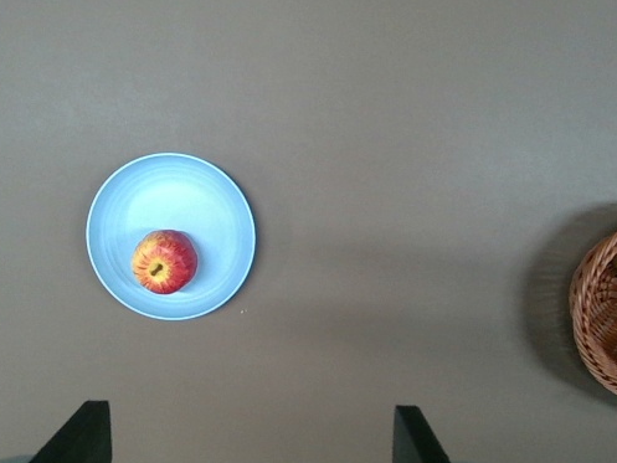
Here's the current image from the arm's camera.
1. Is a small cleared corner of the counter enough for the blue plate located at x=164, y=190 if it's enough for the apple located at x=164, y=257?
No.
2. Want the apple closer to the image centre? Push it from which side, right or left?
Left.
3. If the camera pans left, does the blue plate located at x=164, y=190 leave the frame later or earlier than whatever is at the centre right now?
Later.
